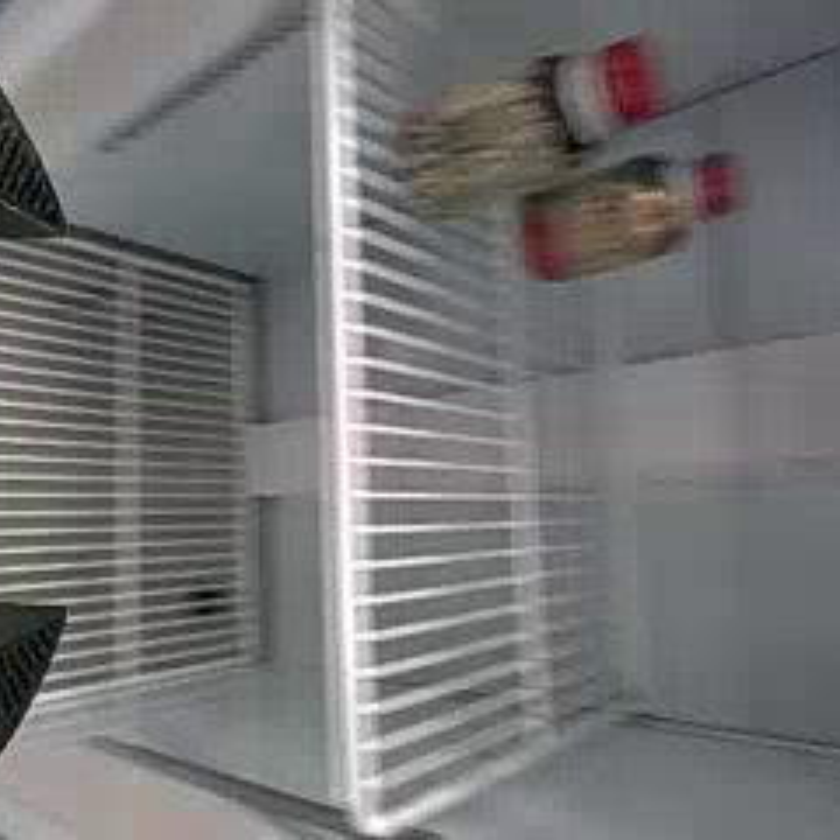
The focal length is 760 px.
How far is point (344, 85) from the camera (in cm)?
39.7
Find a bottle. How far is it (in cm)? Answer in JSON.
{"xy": [610, 218], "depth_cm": 47.1}
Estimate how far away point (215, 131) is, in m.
0.608
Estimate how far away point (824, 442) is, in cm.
51.5
